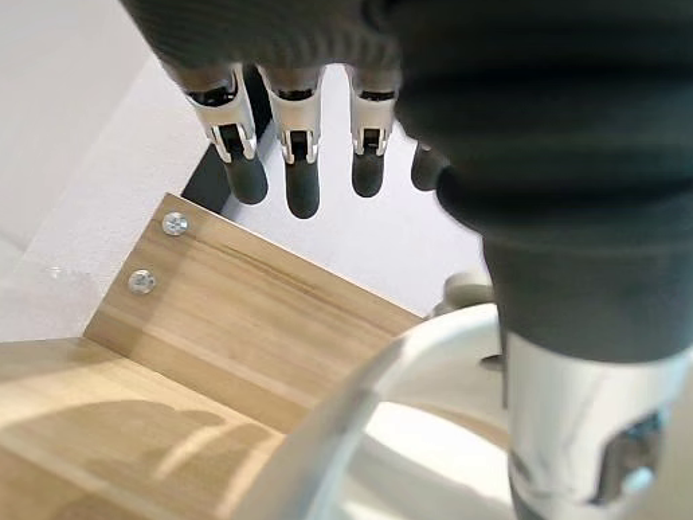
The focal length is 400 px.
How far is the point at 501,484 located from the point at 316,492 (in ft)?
0.274

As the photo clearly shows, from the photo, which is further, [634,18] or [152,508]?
[152,508]

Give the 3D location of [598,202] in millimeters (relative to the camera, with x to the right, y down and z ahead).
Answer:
(28, -7, 47)

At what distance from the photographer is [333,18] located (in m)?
0.060

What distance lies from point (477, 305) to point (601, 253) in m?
0.059

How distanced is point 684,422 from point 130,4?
0.448 feet

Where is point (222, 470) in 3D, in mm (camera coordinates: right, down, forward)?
(-36, 61, 116)

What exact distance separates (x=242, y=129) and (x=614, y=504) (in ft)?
0.439

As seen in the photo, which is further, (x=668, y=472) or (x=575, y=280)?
(x=668, y=472)

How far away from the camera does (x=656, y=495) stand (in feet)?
0.312

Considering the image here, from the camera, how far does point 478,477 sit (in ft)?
0.464

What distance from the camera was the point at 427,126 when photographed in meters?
0.051

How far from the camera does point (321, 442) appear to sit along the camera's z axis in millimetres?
100

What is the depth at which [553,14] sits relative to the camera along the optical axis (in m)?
0.042

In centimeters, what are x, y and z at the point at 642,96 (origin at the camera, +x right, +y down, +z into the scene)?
(3.0, -1.7, 4.3)

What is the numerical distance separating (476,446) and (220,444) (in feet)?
0.284

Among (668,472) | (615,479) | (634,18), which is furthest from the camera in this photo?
(668,472)

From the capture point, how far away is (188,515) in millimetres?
90

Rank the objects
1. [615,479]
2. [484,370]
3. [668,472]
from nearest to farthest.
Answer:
[615,479] < [668,472] < [484,370]

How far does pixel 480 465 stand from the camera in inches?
5.60

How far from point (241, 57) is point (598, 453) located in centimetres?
9.0

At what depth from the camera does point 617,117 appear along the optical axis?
0.143 ft

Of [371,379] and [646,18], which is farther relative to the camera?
[371,379]
